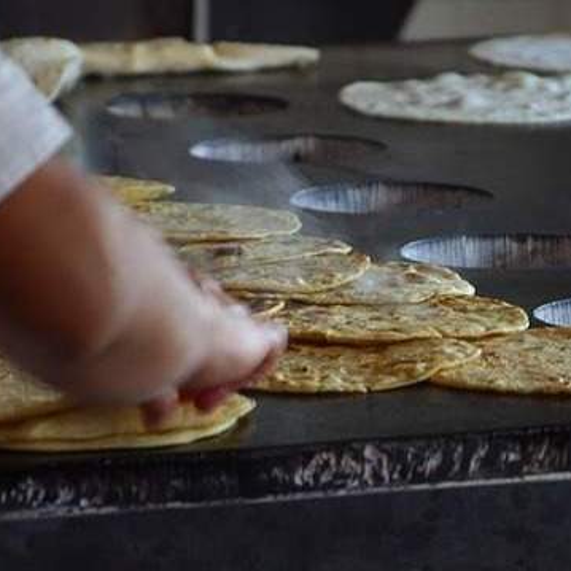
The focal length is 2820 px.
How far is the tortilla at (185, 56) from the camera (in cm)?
288.6
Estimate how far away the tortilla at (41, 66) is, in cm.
272.6
